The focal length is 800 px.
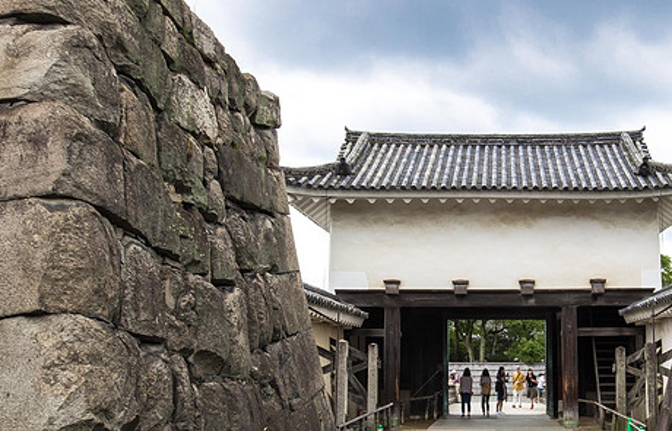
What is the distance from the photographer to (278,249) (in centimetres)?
957

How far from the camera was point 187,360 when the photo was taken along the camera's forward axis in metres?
6.53

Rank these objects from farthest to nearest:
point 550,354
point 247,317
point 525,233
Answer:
point 550,354
point 525,233
point 247,317

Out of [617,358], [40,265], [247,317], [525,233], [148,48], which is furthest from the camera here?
[525,233]

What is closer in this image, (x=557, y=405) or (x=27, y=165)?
(x=27, y=165)

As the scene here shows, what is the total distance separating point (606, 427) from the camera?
15.0 meters

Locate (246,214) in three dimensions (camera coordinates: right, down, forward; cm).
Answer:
(-89, 0, 877)

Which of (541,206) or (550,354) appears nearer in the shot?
(541,206)

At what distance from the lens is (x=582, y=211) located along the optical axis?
16858mm

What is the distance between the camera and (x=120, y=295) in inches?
216

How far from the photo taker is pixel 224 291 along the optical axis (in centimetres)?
754

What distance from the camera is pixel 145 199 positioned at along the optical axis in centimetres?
612

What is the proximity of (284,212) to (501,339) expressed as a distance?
30452 millimetres

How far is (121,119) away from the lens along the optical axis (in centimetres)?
599

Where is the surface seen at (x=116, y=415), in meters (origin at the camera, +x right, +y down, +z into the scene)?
(-1.28, 1.22, 5.13)

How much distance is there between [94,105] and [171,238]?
1.33 metres

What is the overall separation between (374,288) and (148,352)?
11715 millimetres

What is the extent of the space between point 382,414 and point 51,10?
39.5ft

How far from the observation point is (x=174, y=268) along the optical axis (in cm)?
654

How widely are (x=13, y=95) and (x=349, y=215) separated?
42.2 feet

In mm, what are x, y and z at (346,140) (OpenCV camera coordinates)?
(380, -1880, 20784)

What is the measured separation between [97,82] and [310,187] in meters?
11.9

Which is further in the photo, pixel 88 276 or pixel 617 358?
pixel 617 358
